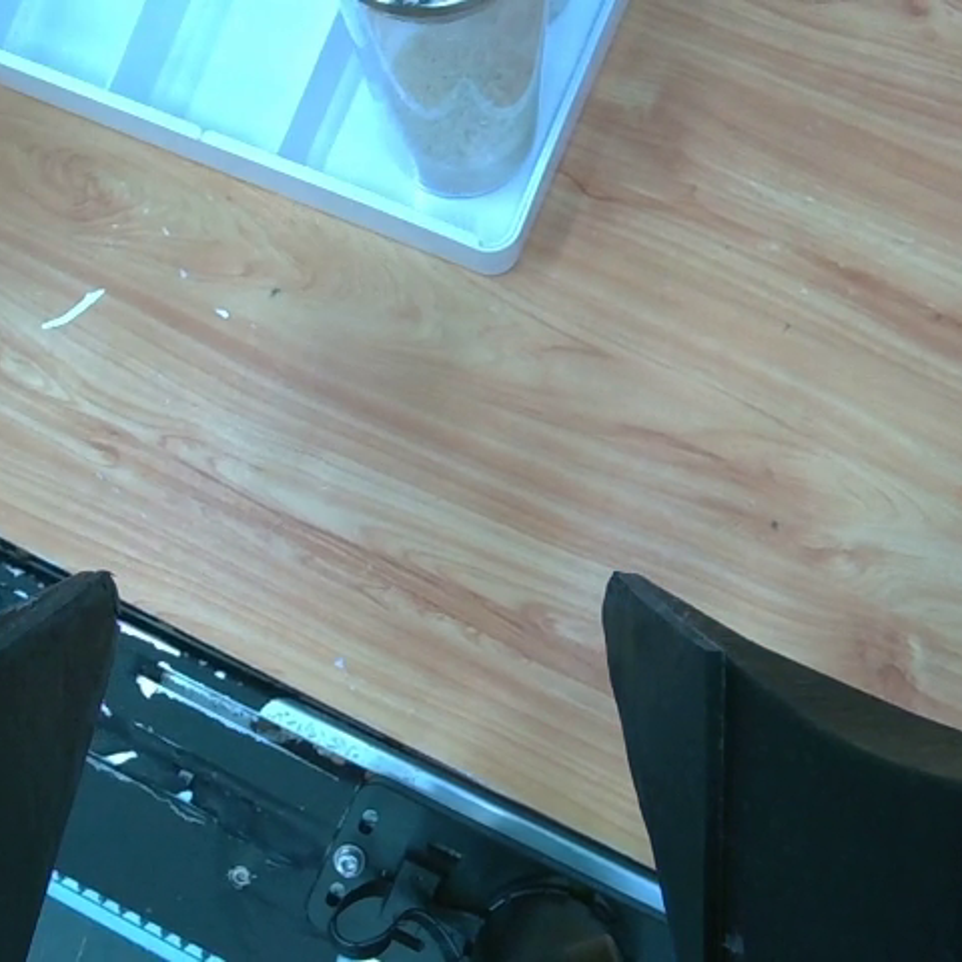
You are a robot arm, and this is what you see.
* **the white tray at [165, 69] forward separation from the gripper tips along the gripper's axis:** 308 millimeters.
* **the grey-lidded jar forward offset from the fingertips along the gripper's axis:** 167 millimeters.
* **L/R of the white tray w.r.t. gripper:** Left.
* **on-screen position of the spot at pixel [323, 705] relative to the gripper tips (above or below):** Below.
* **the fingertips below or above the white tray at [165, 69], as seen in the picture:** Below.
